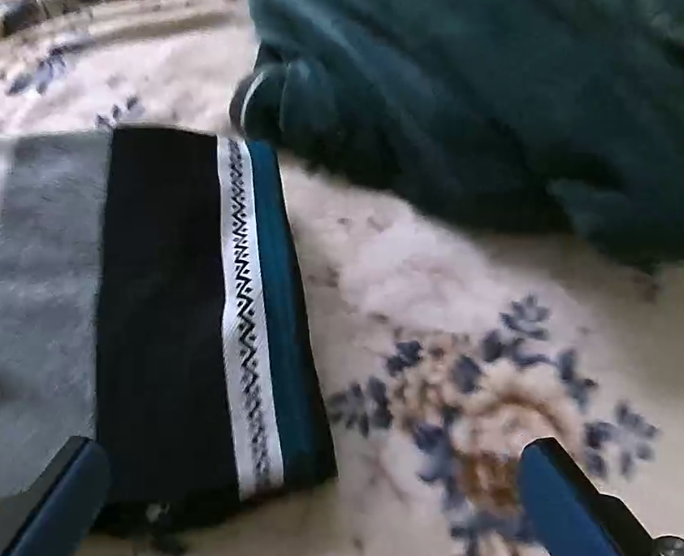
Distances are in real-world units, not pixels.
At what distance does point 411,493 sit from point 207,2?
53.8cm

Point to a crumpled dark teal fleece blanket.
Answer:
[558,15]

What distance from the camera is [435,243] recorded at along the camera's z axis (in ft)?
1.306

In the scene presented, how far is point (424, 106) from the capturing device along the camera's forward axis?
0.360m

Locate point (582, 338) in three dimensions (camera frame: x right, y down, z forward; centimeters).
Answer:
(19.6, 4.7, 37.3)

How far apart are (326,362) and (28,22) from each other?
567 millimetres

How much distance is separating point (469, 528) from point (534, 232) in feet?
0.818

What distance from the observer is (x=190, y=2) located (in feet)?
1.632

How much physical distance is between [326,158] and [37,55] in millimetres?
377

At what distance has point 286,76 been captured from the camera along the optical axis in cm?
39.6

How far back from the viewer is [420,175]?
393 millimetres

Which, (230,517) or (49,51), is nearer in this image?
(230,517)

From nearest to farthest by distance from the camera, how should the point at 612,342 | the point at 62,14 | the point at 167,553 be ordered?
the point at 167,553
the point at 612,342
the point at 62,14

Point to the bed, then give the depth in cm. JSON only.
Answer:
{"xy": [477, 397], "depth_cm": 34.5}

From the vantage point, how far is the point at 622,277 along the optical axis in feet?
1.341

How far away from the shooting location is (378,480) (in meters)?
0.333

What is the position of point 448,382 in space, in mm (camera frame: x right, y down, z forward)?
(77, 74, 348)

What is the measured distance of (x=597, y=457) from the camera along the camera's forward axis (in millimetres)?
328

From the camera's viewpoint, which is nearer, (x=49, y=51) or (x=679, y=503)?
(x=679, y=503)
